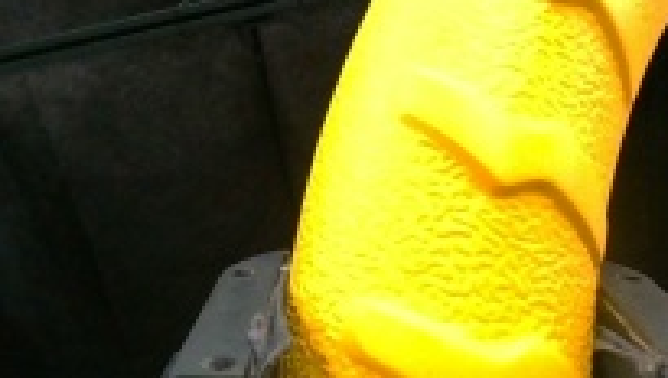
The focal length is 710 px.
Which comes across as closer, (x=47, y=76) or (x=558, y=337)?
(x=558, y=337)

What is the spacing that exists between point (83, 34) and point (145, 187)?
0.860ft

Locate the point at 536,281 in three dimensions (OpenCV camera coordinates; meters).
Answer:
(0.023, 0.010, 0.077)

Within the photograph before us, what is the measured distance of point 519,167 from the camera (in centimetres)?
7.7

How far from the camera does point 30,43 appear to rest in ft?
3.57

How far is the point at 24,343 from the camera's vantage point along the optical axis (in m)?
1.24

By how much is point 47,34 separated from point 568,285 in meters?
1.16

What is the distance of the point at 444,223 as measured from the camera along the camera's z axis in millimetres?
77

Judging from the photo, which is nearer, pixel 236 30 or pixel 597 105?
pixel 597 105

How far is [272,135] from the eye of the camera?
1.26m

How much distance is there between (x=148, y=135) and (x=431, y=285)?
3.849ft

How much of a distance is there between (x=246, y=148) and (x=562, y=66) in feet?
3.89

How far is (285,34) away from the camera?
4.053 feet

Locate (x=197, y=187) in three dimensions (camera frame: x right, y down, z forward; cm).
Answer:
(-23.3, 0.1, 124.0)

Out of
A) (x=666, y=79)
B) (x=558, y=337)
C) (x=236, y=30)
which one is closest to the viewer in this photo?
(x=558, y=337)

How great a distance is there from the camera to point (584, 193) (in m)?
0.08

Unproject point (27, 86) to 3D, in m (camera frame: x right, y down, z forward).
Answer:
(-0.470, -0.154, 1.138)

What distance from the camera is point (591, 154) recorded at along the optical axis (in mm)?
81

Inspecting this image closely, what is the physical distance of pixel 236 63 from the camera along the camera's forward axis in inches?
48.02

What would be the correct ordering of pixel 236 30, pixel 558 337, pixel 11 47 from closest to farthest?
pixel 558 337 → pixel 11 47 → pixel 236 30

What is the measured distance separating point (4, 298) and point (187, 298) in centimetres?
30.3

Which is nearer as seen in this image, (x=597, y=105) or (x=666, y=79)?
(x=597, y=105)

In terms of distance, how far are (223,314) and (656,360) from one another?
0.05 metres
